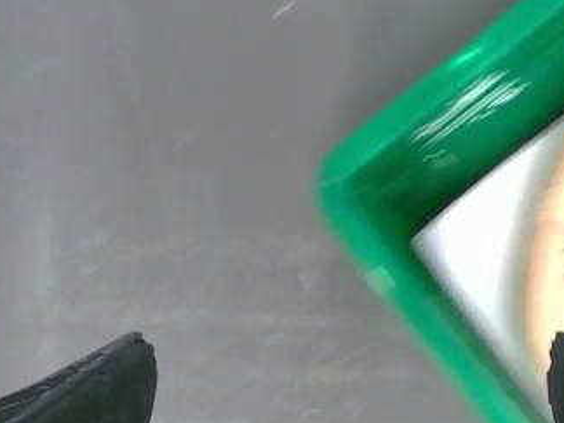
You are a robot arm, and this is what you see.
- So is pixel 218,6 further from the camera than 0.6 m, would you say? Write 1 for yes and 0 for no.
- 0
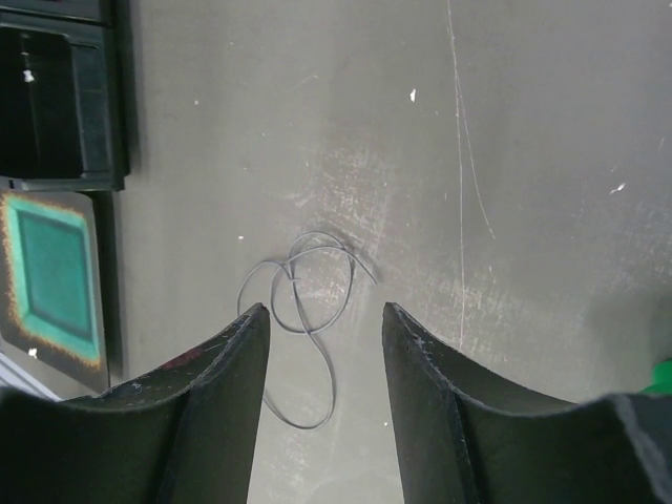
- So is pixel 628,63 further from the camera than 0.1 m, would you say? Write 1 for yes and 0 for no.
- 1
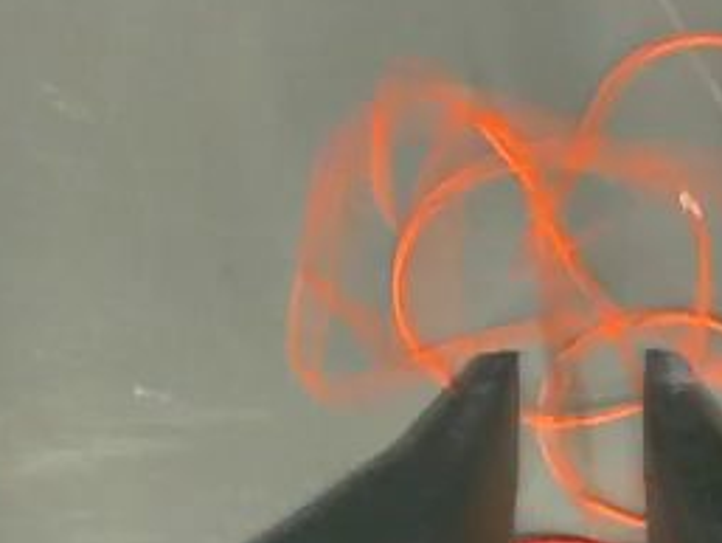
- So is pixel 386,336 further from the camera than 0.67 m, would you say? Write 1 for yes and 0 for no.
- 0
